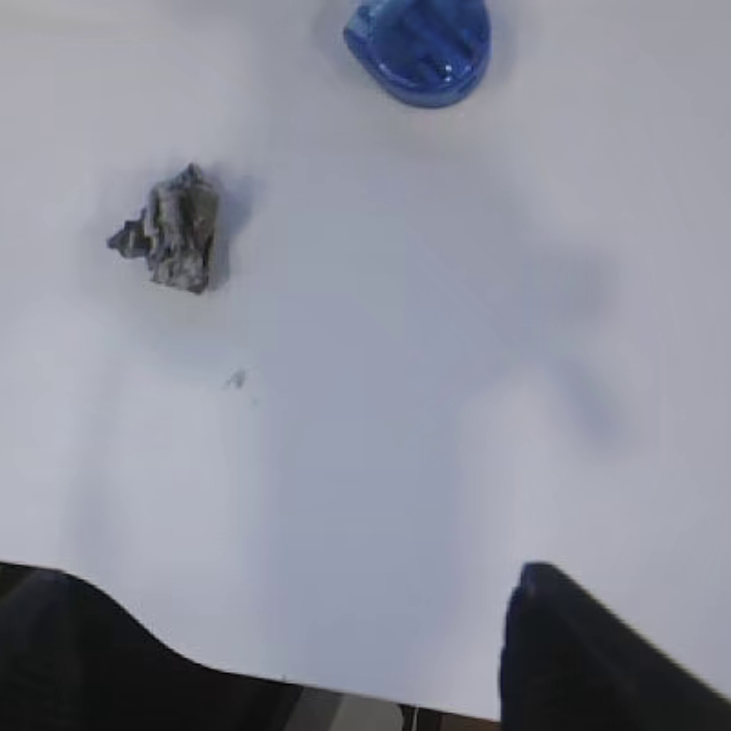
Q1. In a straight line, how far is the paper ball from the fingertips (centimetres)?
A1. 17.5cm

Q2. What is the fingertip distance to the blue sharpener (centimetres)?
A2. 19.6cm

